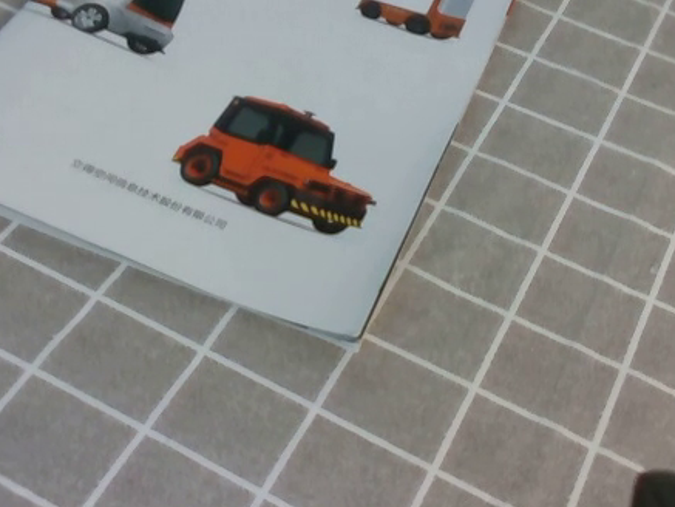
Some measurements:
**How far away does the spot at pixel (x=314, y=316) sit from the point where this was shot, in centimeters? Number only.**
37.2

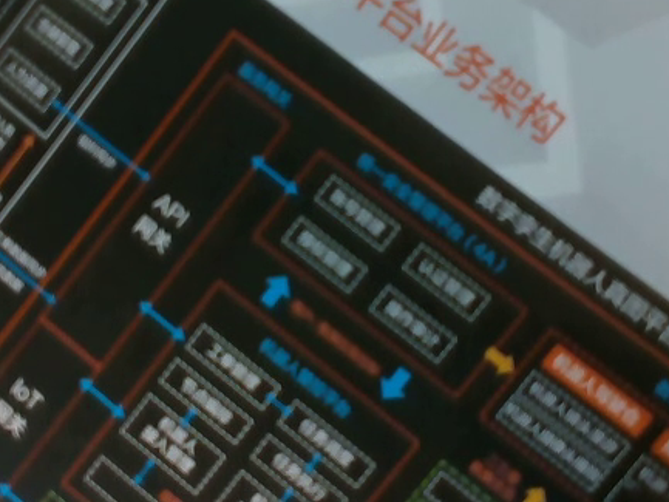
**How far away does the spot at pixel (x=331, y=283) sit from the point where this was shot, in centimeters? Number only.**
14.7

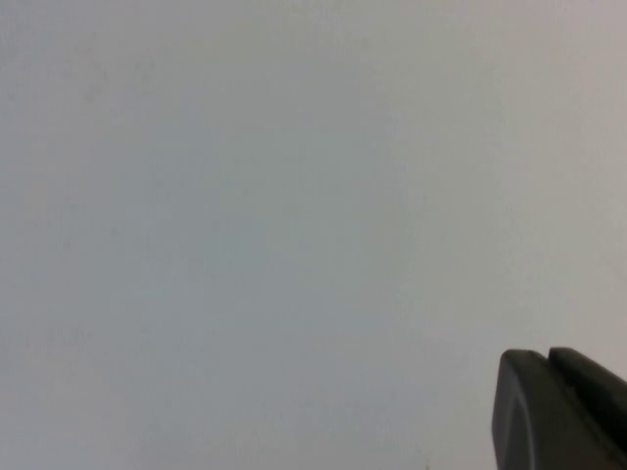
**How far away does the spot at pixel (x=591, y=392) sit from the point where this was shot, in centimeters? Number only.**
9.2

